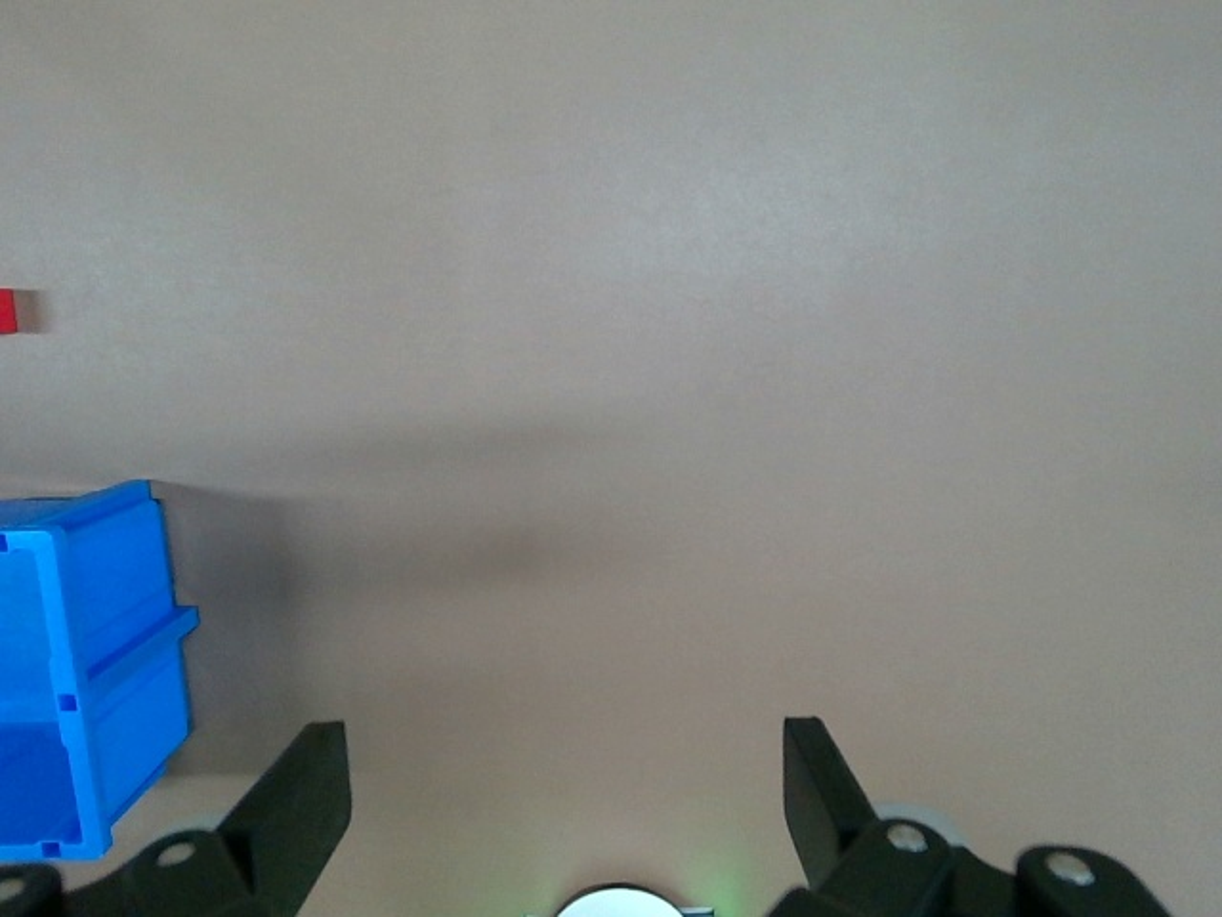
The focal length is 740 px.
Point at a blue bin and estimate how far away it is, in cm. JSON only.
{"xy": [96, 717], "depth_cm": 52.6}
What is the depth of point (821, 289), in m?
0.59
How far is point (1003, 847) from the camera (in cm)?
69.9
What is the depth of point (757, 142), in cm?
57.2
